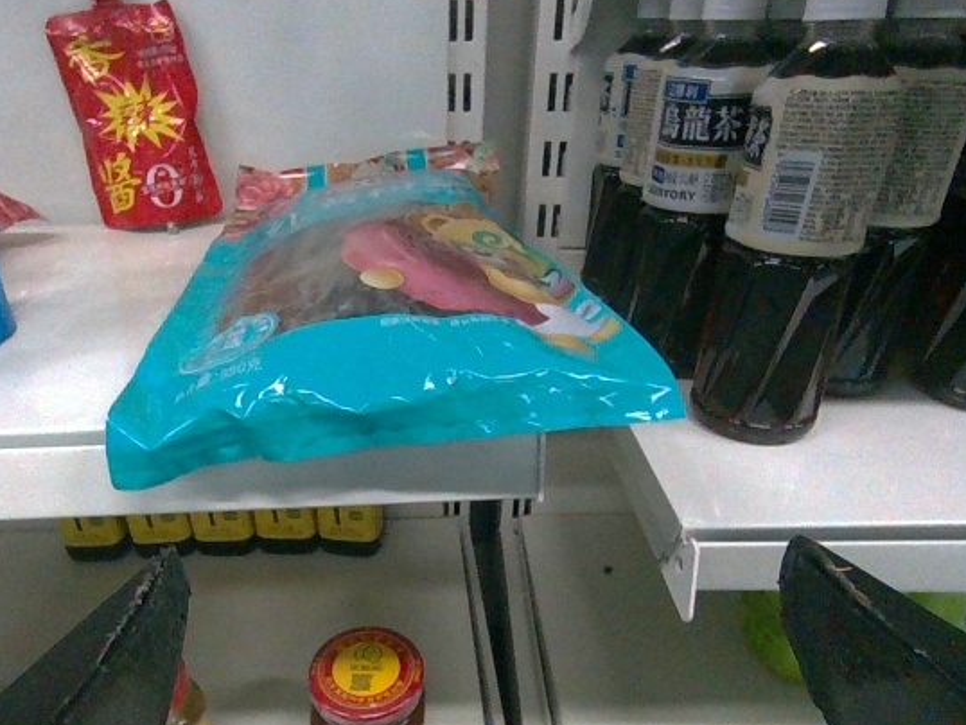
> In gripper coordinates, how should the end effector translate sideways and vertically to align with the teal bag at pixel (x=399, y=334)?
left: 0.013 m and down: 0.038 m
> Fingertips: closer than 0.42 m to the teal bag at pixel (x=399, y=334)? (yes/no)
yes
